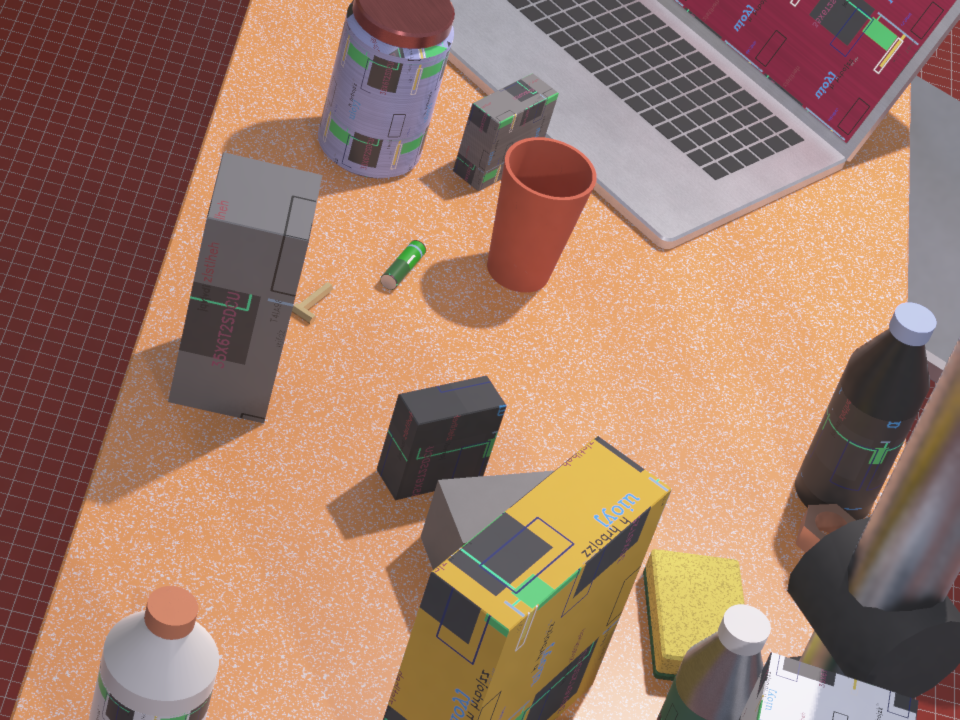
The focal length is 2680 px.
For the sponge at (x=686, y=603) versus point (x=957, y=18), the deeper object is point (x=957, y=18).
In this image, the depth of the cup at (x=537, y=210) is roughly 1.99 m.
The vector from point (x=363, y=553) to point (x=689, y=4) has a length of 0.72 m.
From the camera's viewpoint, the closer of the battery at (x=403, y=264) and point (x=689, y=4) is the battery at (x=403, y=264).
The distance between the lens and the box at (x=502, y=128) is 2.09 m.
